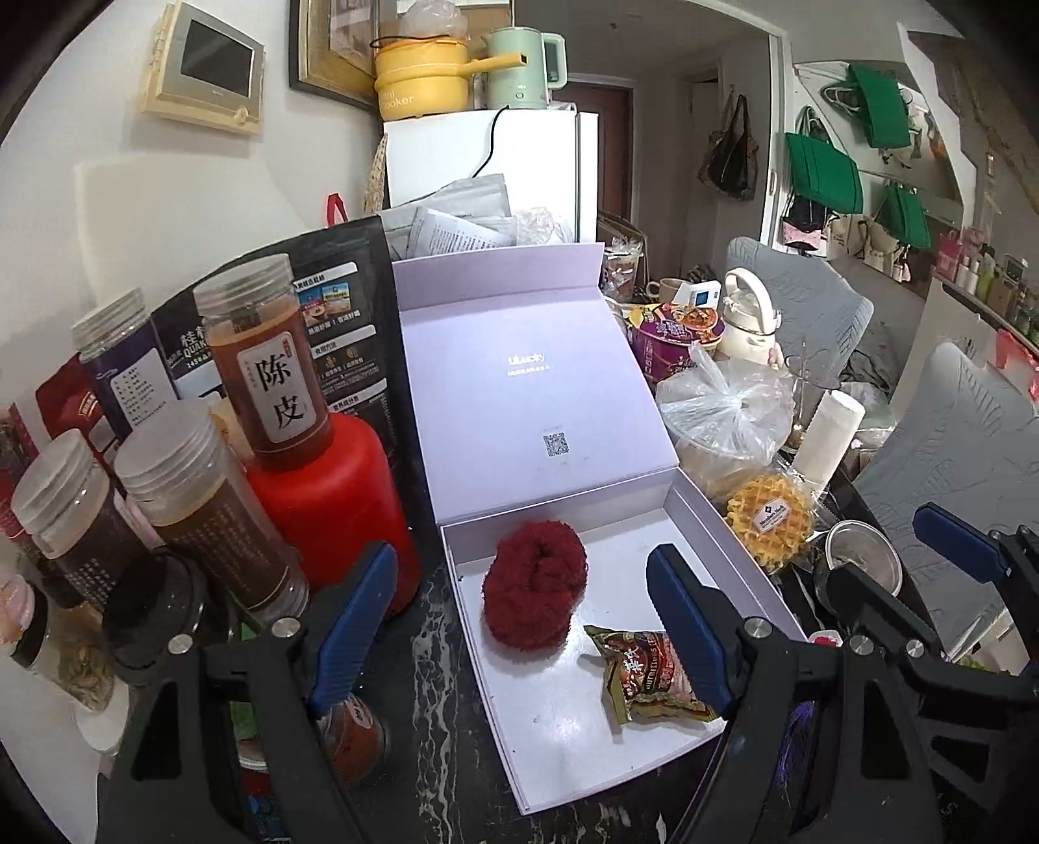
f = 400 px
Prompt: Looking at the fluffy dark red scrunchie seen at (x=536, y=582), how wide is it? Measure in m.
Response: Approx. 0.070 m.

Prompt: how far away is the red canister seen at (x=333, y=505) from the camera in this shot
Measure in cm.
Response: Approx. 21.2 cm.

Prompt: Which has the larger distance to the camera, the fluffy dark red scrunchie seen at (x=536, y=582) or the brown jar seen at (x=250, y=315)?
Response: The fluffy dark red scrunchie.

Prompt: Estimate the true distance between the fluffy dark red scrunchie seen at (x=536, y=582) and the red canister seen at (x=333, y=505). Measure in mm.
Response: Approx. 150 mm.

